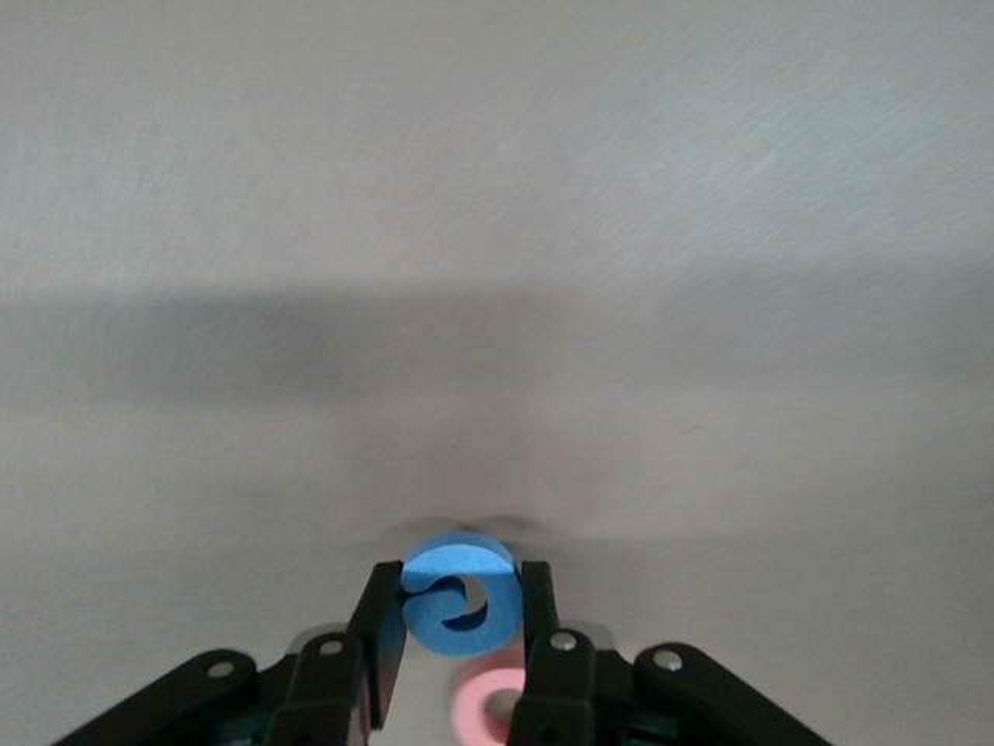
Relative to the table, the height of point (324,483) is 0 mm.
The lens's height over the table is 162 mm.
